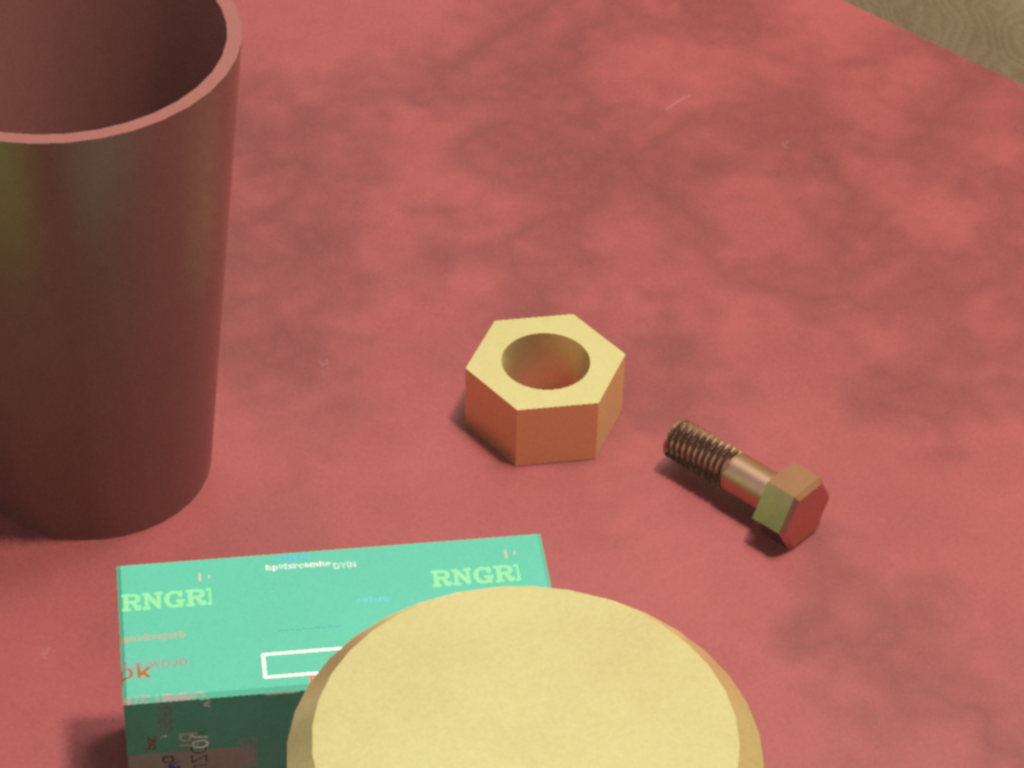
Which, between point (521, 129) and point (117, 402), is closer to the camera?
point (117, 402)

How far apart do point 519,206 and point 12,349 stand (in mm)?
177

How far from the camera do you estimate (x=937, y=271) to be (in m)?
0.72

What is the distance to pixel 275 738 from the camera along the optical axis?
550 mm

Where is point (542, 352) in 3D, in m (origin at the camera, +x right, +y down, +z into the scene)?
(0.007, -0.007, 0.674)

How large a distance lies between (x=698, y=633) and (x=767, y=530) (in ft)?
0.10

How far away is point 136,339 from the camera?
1.965ft

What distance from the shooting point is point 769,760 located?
593 millimetres

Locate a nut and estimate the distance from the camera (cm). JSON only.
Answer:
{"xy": [555, 411], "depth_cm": 65.1}

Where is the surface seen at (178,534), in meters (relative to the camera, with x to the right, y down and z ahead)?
(-0.074, 0.033, 0.640)

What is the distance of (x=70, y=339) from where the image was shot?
594 millimetres

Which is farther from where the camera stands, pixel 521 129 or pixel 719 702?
pixel 521 129

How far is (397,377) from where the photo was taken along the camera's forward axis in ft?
2.24

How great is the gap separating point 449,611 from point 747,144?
316 mm

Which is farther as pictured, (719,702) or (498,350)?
(498,350)

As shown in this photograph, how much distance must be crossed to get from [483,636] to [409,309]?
0.25 meters

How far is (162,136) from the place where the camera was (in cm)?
56.5

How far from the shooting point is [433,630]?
46.4 centimetres
